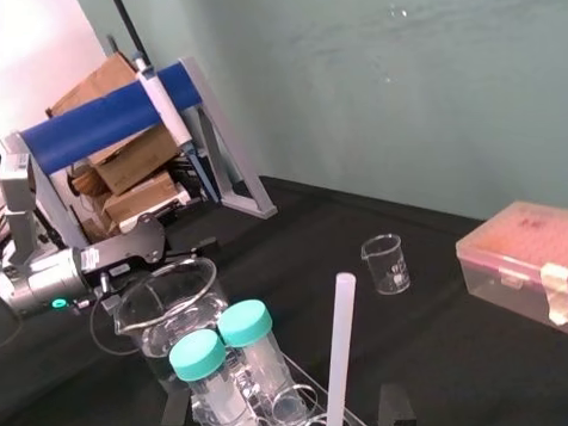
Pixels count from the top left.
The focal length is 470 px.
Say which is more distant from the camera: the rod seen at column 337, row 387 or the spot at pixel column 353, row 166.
spot at pixel column 353, row 166
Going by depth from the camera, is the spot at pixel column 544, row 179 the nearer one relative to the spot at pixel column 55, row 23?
Yes
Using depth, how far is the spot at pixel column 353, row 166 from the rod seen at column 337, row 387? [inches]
41.5
